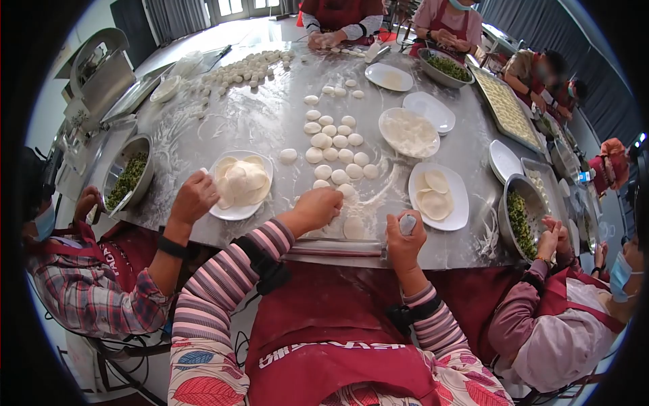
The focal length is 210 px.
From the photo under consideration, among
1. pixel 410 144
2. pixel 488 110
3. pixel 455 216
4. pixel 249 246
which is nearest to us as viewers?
pixel 249 246

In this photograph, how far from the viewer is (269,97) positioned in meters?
0.604

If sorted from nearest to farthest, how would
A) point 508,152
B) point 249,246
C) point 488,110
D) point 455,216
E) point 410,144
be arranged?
point 249,246
point 455,216
point 410,144
point 508,152
point 488,110

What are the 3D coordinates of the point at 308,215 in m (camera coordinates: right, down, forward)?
(-0.046, 0.019, 0.353)

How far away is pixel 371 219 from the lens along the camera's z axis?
17.99 inches

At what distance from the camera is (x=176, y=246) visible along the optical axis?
12.01 inches

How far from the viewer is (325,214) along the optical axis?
1.254 ft

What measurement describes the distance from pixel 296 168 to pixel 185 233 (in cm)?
29.7

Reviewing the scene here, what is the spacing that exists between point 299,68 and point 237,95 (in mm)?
262

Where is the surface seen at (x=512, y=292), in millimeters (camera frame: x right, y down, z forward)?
(387, 192, 298)

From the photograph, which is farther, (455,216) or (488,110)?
(488,110)

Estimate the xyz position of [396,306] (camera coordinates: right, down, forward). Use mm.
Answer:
(119, 199, 359)

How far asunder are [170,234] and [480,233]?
726 mm

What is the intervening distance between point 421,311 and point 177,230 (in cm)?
48.4

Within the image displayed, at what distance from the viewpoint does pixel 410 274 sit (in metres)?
0.349

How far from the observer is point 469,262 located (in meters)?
0.434

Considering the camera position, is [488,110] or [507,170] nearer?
[507,170]

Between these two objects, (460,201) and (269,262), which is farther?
(460,201)

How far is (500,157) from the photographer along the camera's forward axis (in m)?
0.553

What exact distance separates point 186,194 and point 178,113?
545 millimetres

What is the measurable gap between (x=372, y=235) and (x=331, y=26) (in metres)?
1.059

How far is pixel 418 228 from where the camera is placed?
0.334m

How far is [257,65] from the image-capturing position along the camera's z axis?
0.648 metres
